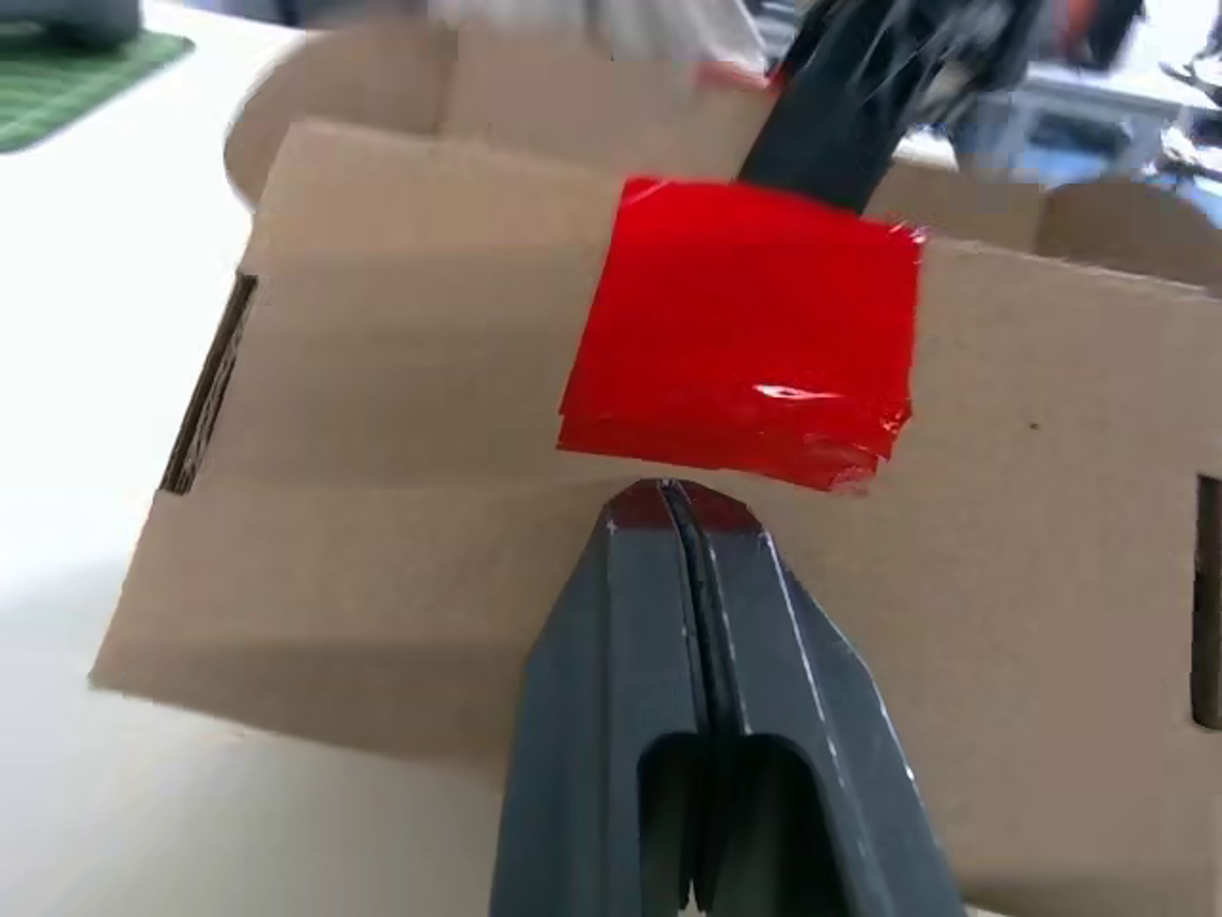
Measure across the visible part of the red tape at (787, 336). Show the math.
Actual size ≈ 4.5 cm
Edges: (592, 307), (911, 356)
Size in the image = √((911 − 592)² + (356 − 307)²) = 323 px
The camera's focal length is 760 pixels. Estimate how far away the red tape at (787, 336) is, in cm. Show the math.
Depth = focal length × actual size / size in the image = 760 × 4.5 / 323 = 10.6 cm
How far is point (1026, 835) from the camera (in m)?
0.090
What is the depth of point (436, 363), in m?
0.107
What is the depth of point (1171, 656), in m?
0.097
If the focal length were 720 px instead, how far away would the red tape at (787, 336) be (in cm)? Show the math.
Depth = focal length × actual size / size in the image = 720 × 4.5 / 323 = 10.0 cm
